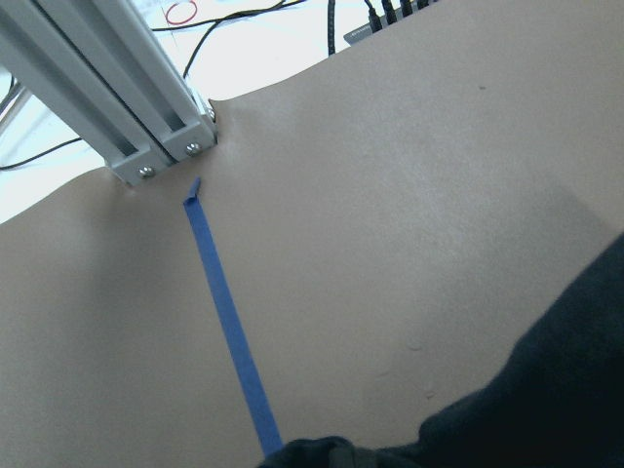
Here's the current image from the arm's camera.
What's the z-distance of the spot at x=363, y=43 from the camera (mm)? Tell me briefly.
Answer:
The camera is 301 mm from the spot at x=363, y=43.
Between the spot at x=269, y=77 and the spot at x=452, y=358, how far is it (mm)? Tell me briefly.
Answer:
They're about 351 mm apart.
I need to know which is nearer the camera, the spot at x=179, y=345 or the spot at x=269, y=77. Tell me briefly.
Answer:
It looks like the spot at x=179, y=345 is nearer.
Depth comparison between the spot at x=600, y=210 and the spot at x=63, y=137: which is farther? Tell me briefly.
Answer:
The spot at x=63, y=137 is further away.
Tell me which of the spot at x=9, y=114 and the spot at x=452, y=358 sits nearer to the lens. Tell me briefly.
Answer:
The spot at x=452, y=358, by the look of it.
